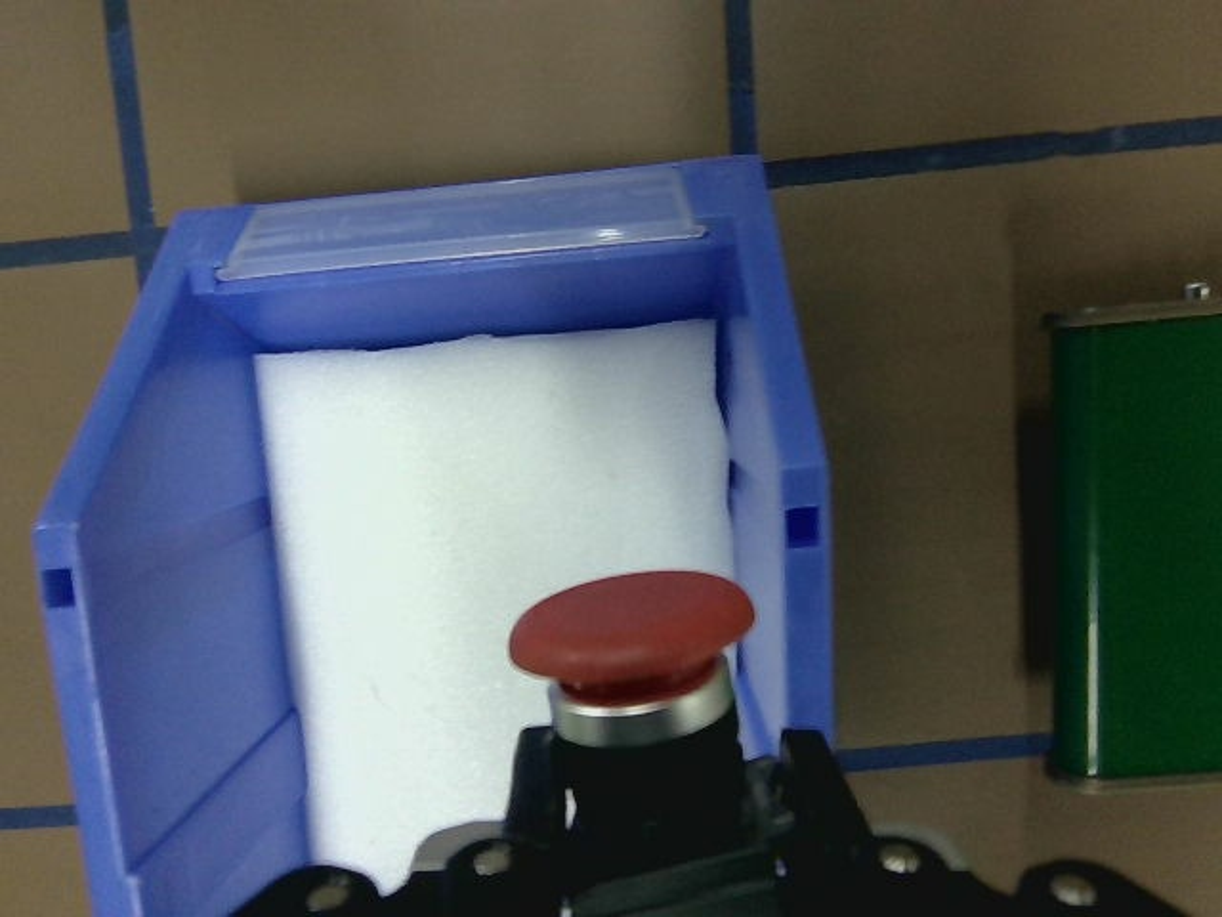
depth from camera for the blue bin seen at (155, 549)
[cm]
26.1 cm

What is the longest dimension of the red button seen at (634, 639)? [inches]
1.7 in

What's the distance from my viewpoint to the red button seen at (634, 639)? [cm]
14.2 cm

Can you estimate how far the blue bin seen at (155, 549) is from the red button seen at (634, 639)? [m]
0.183 m

